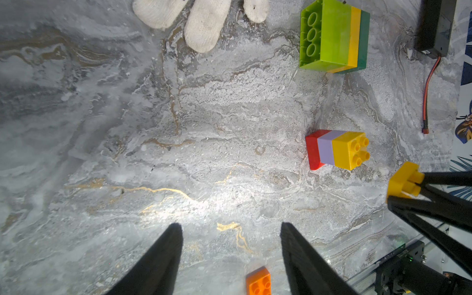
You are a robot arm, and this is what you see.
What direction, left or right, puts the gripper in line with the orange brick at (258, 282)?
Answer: right
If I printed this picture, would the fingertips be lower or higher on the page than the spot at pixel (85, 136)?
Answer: lower
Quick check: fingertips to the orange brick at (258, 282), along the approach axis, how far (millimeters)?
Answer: 48 mm
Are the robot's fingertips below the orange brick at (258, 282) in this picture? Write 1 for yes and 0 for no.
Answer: 0
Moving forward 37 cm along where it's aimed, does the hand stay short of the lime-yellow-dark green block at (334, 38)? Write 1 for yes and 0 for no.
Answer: 0
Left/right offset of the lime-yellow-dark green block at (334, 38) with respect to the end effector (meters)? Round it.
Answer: 0.12 m right
